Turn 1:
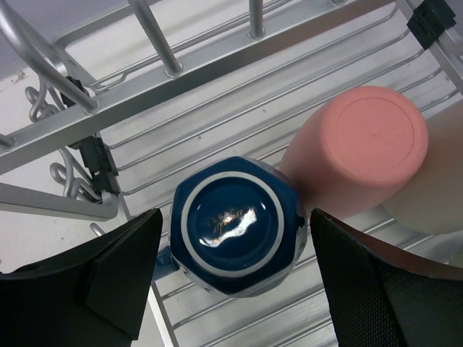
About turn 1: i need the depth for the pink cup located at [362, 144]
0.135 metres.
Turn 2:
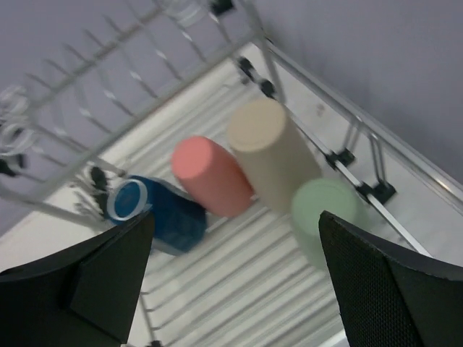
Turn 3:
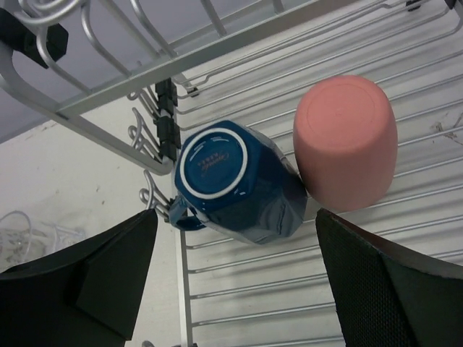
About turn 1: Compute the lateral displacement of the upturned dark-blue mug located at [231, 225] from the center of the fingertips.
Approximately 0.001 metres left.
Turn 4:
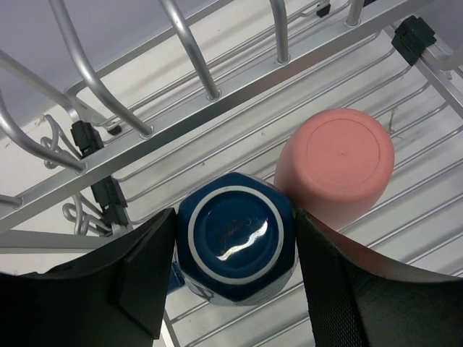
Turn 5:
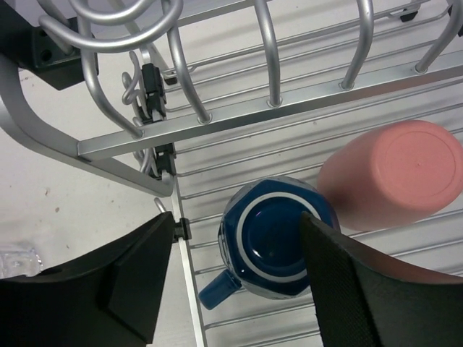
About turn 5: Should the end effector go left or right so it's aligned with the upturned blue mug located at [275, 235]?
I'd say right.
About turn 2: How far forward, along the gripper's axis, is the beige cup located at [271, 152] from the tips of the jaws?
Approximately 0.101 metres.
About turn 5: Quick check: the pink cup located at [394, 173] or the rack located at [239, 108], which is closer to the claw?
I'd say the rack.
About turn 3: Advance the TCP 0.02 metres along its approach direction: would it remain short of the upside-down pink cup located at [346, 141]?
Yes
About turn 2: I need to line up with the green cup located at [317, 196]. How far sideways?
It's 0.066 metres right.
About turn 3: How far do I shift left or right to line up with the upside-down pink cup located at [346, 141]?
Just about 0.062 metres right.
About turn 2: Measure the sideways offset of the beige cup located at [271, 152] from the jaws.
Around 0.032 metres right.
